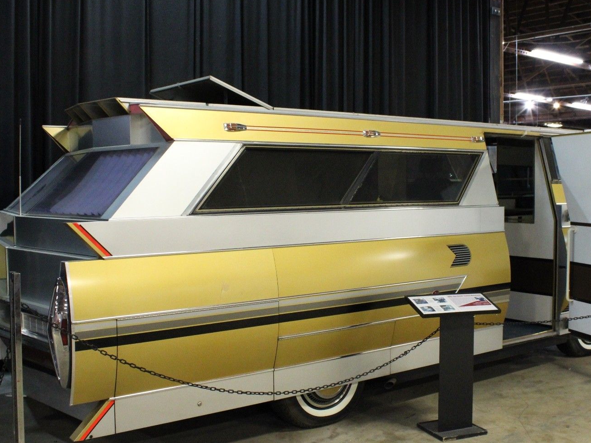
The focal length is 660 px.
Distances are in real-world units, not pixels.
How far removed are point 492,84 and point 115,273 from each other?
826 centimetres

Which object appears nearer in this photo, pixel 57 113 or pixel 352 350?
pixel 352 350

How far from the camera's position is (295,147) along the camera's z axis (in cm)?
442

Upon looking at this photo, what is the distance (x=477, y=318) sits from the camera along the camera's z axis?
5356 millimetres

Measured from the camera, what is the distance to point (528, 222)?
6.34m

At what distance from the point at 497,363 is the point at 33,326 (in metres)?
4.40

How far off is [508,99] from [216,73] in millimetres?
17080

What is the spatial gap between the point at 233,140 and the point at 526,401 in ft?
10.6

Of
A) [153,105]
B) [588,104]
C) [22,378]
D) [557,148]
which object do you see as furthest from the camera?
[588,104]

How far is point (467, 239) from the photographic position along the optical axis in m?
5.26

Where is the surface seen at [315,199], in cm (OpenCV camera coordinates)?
(14, -15, 457)

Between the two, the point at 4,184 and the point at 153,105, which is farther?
the point at 4,184

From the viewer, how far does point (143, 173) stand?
3.87m

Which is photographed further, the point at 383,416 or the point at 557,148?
the point at 557,148

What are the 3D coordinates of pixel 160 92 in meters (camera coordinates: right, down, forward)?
(-1.10, -1.06, 5.50)

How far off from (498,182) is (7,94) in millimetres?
4771

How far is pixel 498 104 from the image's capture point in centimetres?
1043

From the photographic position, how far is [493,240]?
5449 millimetres

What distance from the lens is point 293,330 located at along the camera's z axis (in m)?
4.25

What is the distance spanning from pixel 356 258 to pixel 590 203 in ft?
8.72

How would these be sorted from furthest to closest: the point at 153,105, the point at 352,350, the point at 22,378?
1. the point at 352,350
2. the point at 153,105
3. the point at 22,378

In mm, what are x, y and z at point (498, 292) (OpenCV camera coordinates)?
(1685, 595, 5410)

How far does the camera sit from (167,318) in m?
3.72
